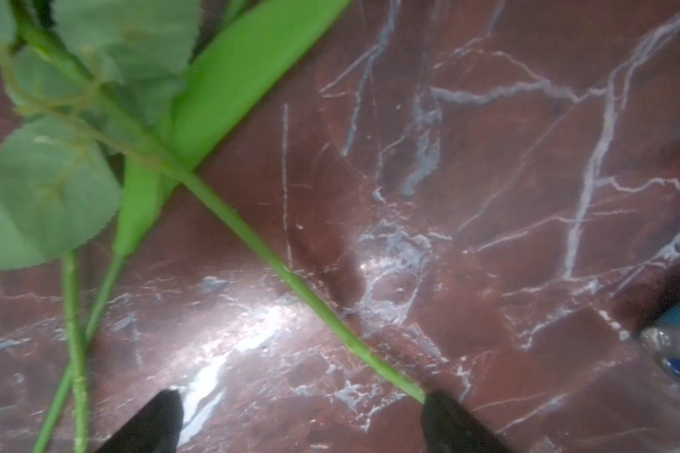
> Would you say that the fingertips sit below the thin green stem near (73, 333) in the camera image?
Yes.
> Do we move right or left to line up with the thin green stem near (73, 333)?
Left.
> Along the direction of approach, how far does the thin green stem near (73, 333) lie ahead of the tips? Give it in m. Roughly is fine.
0.03 metres.
